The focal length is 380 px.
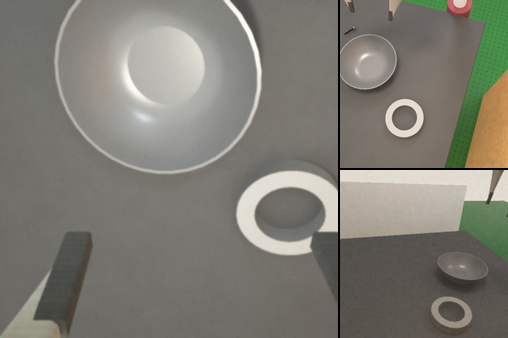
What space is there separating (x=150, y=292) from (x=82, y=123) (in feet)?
0.98

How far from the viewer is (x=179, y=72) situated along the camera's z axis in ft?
1.26

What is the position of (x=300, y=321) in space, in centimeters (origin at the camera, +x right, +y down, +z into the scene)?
(18.5, 21.5, 53.5)

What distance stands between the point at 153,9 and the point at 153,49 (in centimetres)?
3.8

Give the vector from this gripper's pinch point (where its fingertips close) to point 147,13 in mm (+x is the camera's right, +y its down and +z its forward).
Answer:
(-31, -169, 226)

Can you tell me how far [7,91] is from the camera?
435 millimetres

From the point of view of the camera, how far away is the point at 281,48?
358 millimetres

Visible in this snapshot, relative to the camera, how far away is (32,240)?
55.1 centimetres

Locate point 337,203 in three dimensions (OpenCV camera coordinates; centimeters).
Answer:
(17.8, 3.7, 40.3)

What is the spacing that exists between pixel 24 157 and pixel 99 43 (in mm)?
191

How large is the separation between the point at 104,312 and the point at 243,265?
0.25m

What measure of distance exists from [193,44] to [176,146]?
10.2cm

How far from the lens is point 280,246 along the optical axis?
44.5 centimetres

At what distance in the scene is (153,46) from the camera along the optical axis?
37.4 cm

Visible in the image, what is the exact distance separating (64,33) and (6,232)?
337 mm

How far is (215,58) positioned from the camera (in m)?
0.37

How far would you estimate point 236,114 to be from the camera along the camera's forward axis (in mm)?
359

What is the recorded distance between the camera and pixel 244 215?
432 millimetres

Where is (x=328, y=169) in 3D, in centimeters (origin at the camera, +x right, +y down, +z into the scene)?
(17.2, 0.0, 41.1)
